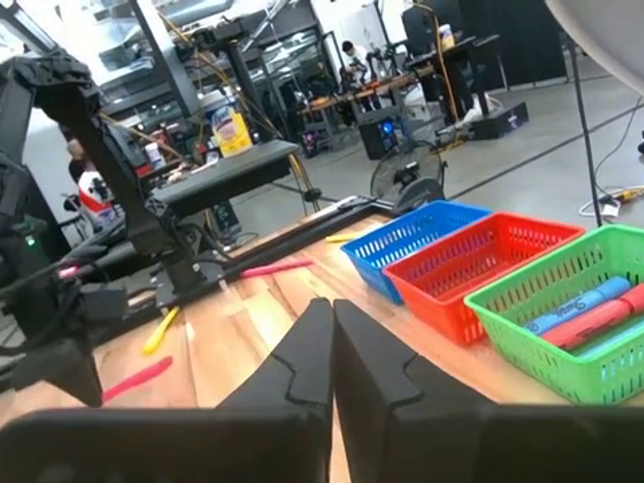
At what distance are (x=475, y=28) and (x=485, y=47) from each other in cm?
22.0

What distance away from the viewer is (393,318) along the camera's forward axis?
47.1 cm

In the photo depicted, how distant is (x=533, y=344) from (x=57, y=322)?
0.428 m

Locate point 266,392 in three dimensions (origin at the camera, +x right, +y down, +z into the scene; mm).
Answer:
(-8, 21, 60)

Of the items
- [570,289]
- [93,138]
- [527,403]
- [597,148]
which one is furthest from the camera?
[597,148]

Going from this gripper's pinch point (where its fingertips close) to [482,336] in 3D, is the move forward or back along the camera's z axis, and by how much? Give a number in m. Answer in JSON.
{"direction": "forward", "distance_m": 0.278}

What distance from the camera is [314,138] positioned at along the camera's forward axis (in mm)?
5631

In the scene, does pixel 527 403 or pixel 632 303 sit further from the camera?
pixel 632 303

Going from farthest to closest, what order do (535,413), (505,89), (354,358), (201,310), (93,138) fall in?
(505,89), (201,310), (93,138), (354,358), (535,413)

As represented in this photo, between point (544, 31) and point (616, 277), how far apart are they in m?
5.518

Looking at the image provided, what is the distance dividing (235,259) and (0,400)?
437 mm

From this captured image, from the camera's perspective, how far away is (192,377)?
1.652ft

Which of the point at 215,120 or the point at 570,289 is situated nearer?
the point at 570,289

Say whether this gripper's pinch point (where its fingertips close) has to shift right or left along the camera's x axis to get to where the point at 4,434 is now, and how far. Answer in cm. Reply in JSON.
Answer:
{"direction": "left", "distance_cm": 2.8}

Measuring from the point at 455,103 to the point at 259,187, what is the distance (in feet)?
14.703

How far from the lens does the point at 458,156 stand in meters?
4.445

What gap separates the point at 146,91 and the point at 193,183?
406.9 cm

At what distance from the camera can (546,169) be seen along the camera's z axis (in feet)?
10.595

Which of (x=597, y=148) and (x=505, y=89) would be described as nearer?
(x=597, y=148)

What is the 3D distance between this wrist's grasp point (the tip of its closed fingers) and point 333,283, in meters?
0.504

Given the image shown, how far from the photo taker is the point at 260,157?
1.082 m

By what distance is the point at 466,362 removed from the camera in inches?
14.65

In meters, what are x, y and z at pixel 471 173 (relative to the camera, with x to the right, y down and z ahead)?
(1.254, -0.571, 3.759)

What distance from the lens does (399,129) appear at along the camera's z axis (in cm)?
524.5

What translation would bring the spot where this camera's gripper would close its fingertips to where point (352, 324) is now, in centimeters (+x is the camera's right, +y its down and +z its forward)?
(0.4, -0.3, -2.0)

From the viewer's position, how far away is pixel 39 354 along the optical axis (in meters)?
0.386

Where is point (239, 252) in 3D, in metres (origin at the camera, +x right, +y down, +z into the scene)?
(-0.166, 0.023, 0.856)
